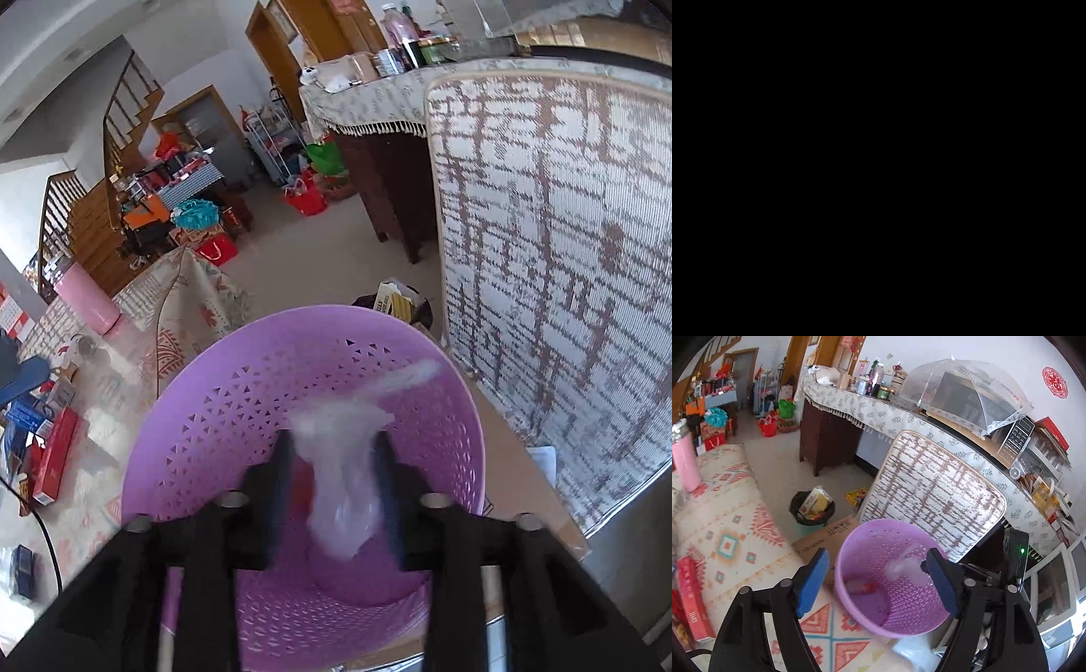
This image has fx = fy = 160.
Query: The spot at (x=792, y=474) or the dark bin seen at (x=813, y=507), which one's closer?
Result: It looks like the dark bin seen at (x=813, y=507) is nearer.
Query: Along the viewing direction, how far away is the spot at (x=937, y=448) (mm)?
Result: It's 429mm away.
Query: Please determine whether the spot at (x=976, y=602) is closer to the camera than the spot at (x=946, y=499). True or false?
Result: true
